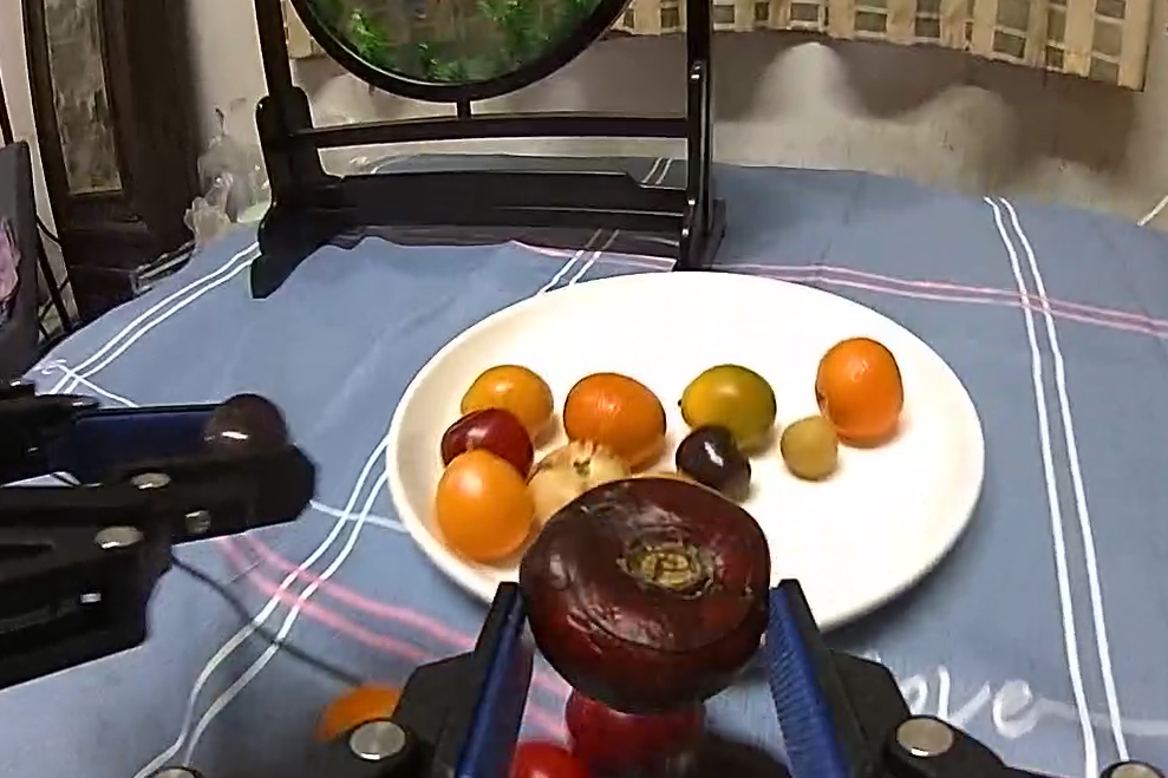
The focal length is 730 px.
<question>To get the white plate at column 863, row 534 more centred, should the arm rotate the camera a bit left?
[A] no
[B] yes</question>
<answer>[A] no</answer>
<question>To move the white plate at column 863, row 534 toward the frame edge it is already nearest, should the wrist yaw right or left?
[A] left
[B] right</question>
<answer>[A] left</answer>
